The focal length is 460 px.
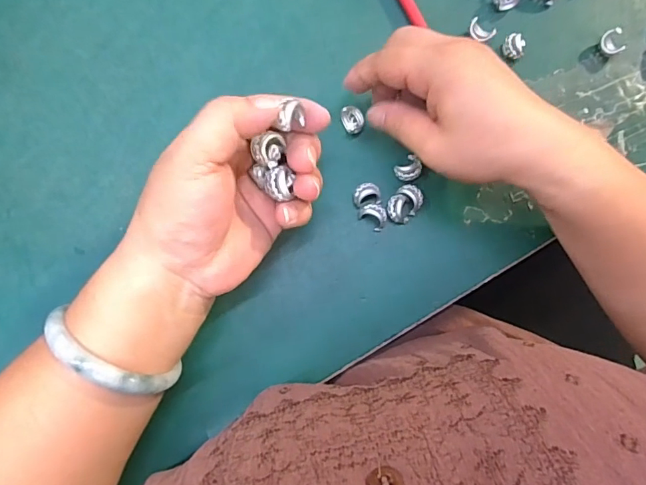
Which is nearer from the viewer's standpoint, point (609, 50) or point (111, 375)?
point (111, 375)

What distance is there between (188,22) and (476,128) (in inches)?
8.24

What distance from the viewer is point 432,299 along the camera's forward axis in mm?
293

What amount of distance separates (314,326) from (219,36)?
20.2 centimetres

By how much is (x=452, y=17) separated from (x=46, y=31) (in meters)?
0.274

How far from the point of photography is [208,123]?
201mm

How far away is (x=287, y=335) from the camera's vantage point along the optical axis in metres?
0.289

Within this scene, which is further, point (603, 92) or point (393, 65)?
point (603, 92)

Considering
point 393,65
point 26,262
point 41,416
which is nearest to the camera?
point 41,416

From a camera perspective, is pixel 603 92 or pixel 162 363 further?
pixel 603 92

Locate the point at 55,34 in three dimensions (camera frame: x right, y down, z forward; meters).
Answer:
(-0.176, -0.137, 0.312)

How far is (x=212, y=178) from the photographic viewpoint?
206 mm

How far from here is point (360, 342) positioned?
28.8cm

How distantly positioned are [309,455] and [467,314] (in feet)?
0.770

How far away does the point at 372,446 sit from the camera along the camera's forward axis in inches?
7.29

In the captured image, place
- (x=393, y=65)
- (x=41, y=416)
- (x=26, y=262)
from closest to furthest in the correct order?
(x=41, y=416) → (x=393, y=65) → (x=26, y=262)

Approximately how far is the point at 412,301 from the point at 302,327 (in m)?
0.073

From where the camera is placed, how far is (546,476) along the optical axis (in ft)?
0.521

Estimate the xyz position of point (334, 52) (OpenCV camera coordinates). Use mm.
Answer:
(9, -131, 314)

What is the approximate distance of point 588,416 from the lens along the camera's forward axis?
17.3cm

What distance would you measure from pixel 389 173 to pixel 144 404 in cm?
19.6

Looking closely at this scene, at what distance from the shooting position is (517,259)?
0.298 metres

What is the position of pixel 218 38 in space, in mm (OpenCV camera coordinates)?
(-69, -136, 311)
